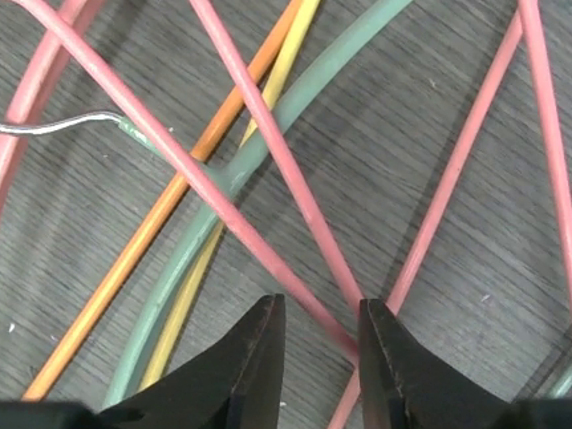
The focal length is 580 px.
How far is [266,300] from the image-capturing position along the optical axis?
0.137 metres

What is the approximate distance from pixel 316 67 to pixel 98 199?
0.077m

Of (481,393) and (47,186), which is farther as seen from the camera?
(47,186)

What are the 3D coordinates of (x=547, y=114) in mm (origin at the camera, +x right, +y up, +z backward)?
(75, 29, -161)

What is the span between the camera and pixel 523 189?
0.167m

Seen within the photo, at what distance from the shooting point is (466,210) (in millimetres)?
168

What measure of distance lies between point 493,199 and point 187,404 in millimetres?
121

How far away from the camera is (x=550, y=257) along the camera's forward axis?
167mm

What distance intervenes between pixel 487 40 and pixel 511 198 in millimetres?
47

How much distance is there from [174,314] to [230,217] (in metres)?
0.041

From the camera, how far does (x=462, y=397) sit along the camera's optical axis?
3.09 inches

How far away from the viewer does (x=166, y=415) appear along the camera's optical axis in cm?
7.2

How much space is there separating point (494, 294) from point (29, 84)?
0.454 feet

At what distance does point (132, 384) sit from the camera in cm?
16.0

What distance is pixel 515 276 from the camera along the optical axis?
168 mm

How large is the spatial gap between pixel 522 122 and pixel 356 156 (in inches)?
1.97

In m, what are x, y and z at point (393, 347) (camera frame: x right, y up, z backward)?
(0.020, -0.024, -0.102)

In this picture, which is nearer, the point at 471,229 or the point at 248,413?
the point at 248,413

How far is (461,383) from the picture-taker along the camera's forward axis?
0.281 ft

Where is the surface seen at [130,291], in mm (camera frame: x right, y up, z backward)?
(-47, -24, -178)
